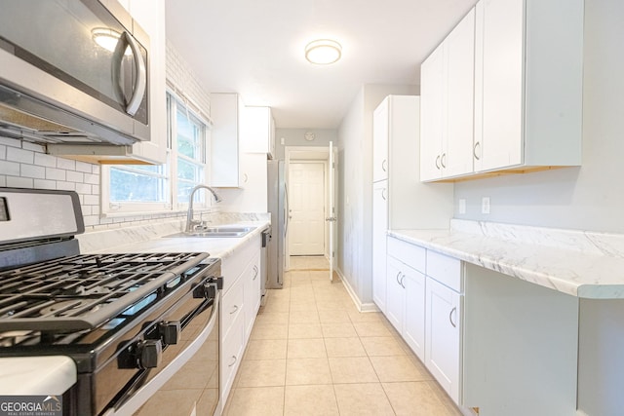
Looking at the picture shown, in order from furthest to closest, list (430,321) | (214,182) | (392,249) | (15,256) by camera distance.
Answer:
(214,182), (392,249), (430,321), (15,256)

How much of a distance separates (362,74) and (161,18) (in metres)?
1.89

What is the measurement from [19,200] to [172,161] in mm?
1485

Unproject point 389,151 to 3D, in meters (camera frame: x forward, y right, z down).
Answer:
(2.45, 0.68, -0.50)

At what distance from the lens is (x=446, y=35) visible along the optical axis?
81.8 inches

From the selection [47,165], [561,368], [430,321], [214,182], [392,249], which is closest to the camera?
[47,165]

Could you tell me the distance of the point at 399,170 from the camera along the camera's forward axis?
2.45m

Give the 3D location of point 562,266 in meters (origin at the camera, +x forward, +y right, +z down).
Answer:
(1.04, 0.93, 0.22)

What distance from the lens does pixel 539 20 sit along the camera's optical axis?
52.7 inches

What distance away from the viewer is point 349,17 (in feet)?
6.19

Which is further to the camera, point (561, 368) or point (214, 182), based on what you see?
point (214, 182)

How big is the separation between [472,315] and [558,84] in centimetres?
119

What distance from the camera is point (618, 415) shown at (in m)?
1.17

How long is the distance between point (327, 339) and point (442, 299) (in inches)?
44.9

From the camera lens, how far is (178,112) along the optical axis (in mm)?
2574

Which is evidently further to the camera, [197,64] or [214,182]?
[214,182]

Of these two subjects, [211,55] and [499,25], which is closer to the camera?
[499,25]

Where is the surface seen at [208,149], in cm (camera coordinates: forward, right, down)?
(328, -123, -69)

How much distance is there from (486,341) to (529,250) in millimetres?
494

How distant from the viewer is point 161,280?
752 mm

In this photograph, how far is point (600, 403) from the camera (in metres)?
1.24

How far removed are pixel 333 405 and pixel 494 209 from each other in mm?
1612

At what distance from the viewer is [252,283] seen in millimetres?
2277
